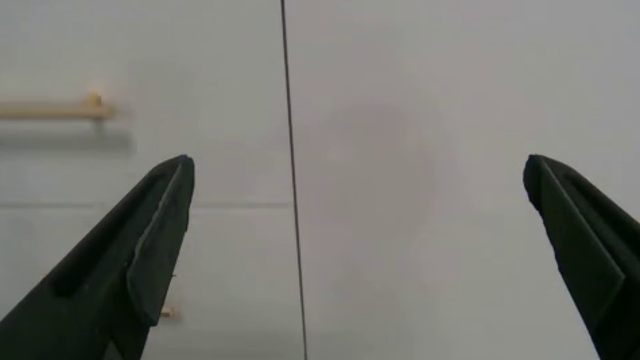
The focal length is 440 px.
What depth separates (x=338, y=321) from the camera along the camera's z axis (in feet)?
1.78

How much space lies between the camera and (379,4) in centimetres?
32.4

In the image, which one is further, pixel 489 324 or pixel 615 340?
pixel 489 324

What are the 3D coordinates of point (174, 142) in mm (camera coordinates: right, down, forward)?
(-129, -34, 390)

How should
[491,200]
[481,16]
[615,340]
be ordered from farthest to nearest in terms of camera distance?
[491,200], [481,16], [615,340]

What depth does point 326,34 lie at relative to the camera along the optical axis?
1.104 ft

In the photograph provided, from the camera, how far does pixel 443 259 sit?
480 millimetres

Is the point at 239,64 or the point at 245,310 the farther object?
the point at 245,310

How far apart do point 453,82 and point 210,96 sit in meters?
0.20

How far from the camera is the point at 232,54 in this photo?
345mm

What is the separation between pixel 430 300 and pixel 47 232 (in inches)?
16.70

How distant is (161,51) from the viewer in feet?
1.12

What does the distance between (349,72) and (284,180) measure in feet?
0.40

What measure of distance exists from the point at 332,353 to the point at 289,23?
0.43 m

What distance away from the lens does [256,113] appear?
14.78 inches

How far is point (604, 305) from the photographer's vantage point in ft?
0.28

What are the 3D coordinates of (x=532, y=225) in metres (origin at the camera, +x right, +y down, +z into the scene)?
(0.222, 0.048, 0.453)

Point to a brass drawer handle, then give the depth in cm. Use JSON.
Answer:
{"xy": [16, 107], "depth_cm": 36.3}
